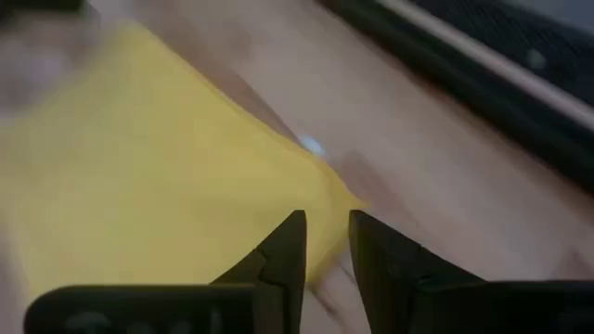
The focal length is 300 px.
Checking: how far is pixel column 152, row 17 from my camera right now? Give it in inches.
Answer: about 12.2 inches
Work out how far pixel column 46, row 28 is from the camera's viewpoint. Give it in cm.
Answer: about 34.9 centimetres
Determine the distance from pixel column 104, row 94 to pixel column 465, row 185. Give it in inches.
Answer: about 12.0 inches
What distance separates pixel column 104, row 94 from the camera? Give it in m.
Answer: about 0.277 metres
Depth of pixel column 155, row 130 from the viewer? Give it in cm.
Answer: about 24.3 centimetres
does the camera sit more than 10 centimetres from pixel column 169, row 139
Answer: yep
